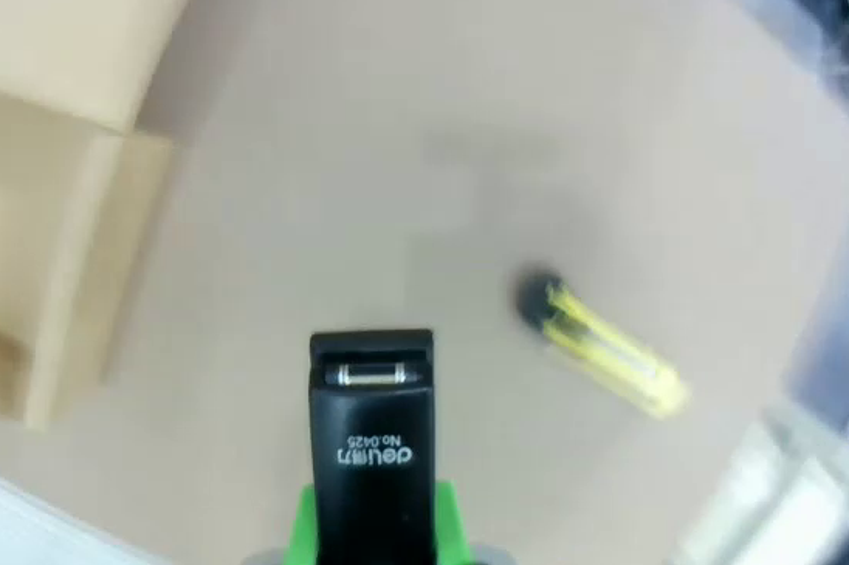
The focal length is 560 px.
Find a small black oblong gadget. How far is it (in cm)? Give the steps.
Pixel: (372, 472)
Edge pixels: (318, 514), (434, 512)
Size in pixels = √((434 - 318)² + (514 - 512)²) = 116 px
Actual size ≈ 2.5 cm
Distance = focal length × actual size / size in pixels = 560 × 2.5 / 116 = 12.1 cm
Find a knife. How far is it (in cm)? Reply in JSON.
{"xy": [603, 342], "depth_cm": 36.4}
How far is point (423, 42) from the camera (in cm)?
30.5
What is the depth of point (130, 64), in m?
0.227
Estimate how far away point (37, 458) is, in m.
0.391
